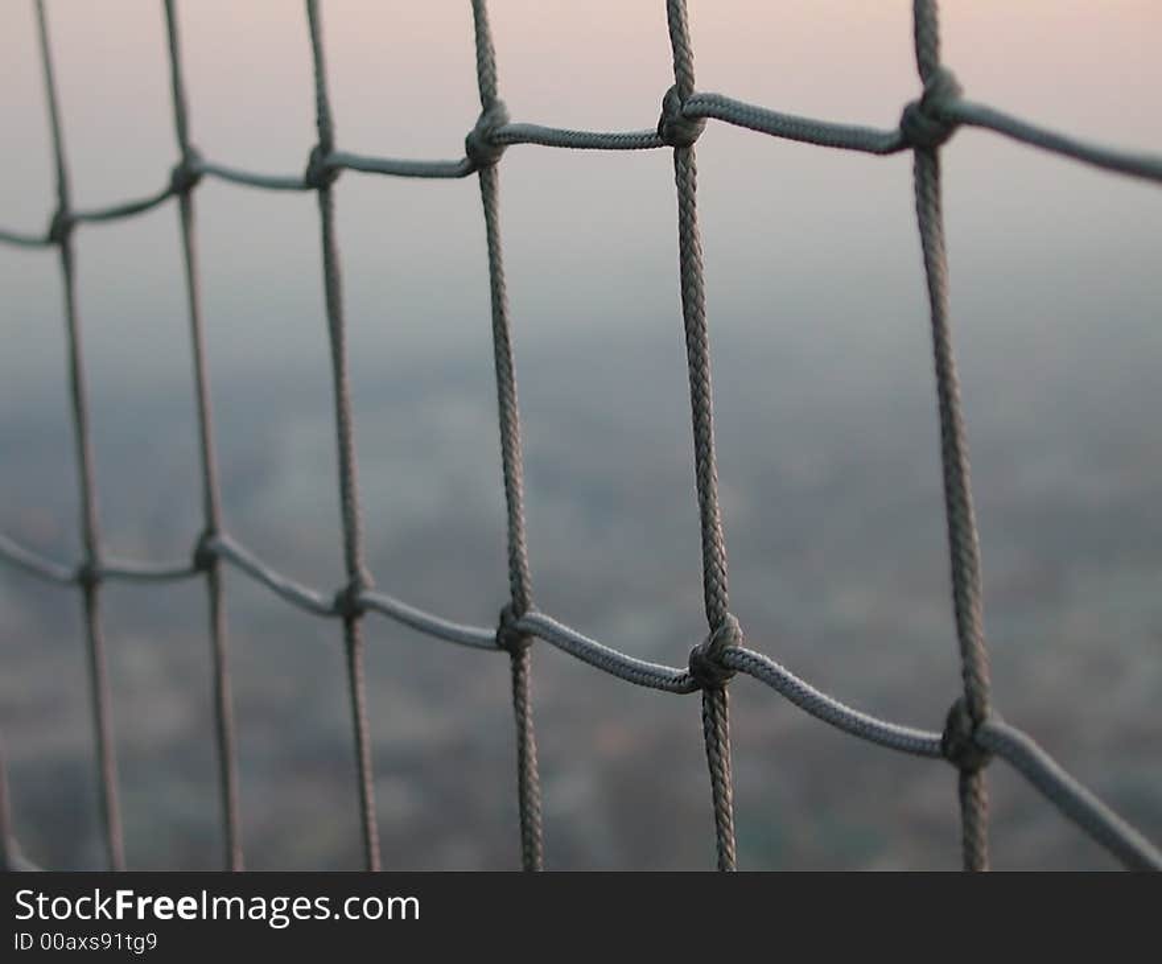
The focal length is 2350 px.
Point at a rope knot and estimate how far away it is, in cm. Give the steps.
Location: (931, 111)
Opposite edges: (915, 147), (950, 70)
Apparent size = √((950 − 915)² + (147 − 70)²) = 85 px
True size ≈ 1.5 cm
Distance from the camera = focal length × true size / apparent size = 2350 × 1.5 / 85 = 41.5 cm
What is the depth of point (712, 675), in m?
0.48
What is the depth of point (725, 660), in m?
0.47
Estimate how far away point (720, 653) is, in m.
0.47
